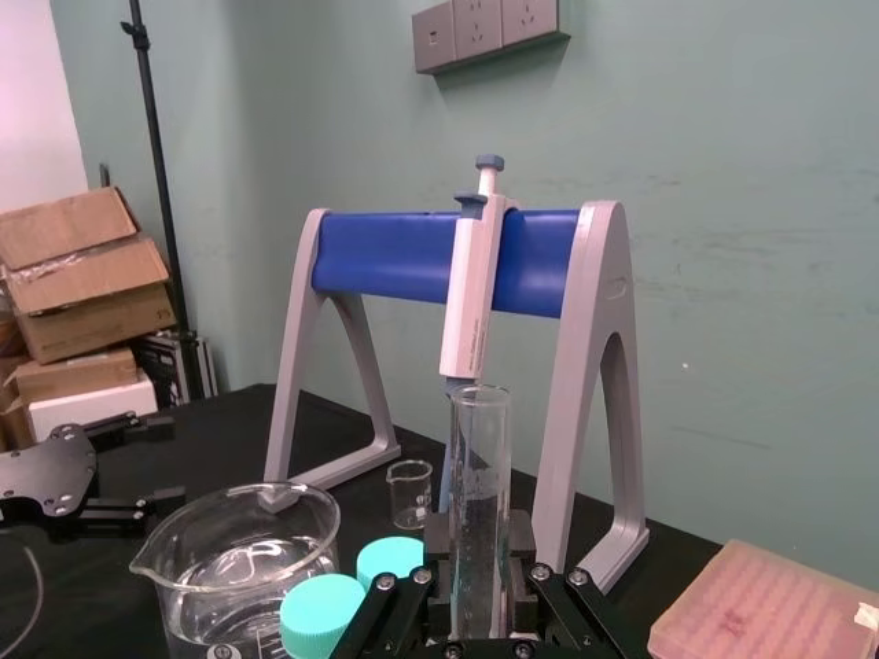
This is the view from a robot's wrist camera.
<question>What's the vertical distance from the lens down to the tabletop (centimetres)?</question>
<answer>26.9</answer>
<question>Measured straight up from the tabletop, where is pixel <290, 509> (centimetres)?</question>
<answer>10.5</answer>
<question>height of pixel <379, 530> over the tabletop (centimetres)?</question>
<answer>0.0</answer>
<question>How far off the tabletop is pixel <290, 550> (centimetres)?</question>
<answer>9.0</answer>
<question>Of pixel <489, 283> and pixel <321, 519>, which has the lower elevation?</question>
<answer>pixel <321, 519></answer>
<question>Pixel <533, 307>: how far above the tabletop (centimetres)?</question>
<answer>20.8</answer>
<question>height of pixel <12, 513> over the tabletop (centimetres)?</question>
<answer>9.8</answer>
